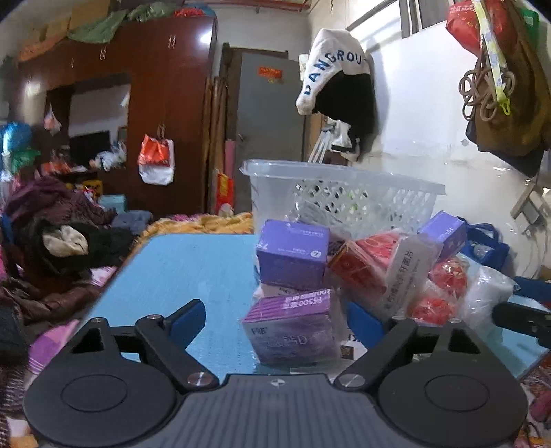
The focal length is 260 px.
**Question:** Which is farther away in this picture, the blue table at (193, 262) or the purple wrapped pack at (293, 331)? Tell me briefly.
**Answer:** Farther: the blue table

**Question:** Between the point at (179, 183) and the purple box at (293, 255), which is further from where the shot was taken? Answer in a sentence.
**Answer:** It's the point at (179, 183).

**Question:** Looking at this photo, what's the depth of the point at (183, 180)? Answer in a sentence.
**Answer:** It's 230.1 centimeters away.

**Question:** From where the camera stands, is the point at (232, 333) or the white plastic basket at (344, 200) closer? Tell me briefly.
**Answer:** Going with the point at (232, 333).

